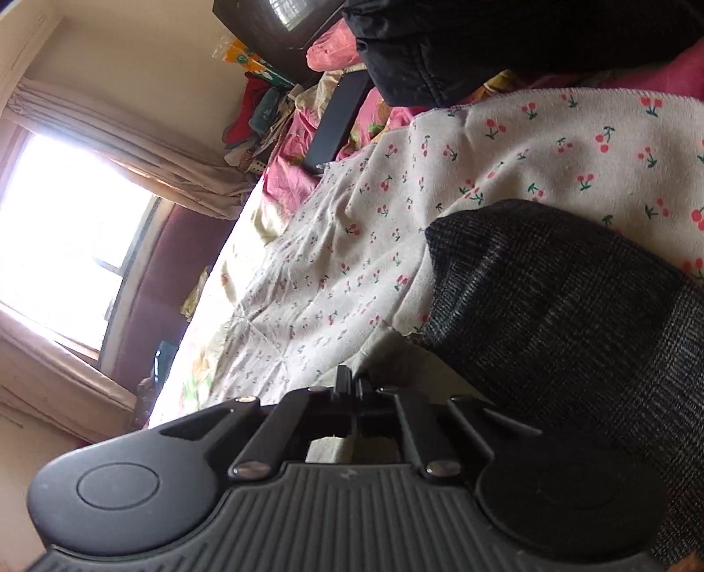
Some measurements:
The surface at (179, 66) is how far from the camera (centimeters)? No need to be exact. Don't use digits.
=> one hundred forty-eight centimetres
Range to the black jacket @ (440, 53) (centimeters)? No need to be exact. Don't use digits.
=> fifteen centimetres
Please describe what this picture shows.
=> The picture shows a tilted view over a gripper of a bed with a pale patterned sheet, dark fabric items lying on it, and a bright curtained window in the background.
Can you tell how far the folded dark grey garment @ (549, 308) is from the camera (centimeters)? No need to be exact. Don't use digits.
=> thirteen centimetres
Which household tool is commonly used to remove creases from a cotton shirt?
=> A clothes iron
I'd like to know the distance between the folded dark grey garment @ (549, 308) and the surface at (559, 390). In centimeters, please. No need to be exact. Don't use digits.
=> four centimetres
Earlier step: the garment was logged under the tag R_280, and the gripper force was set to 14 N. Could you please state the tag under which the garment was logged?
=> R_280
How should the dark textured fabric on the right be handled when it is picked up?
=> Grasp a fold of the fabric gently and lift it slowly so that it does not snag or drag the sheet beneath it.
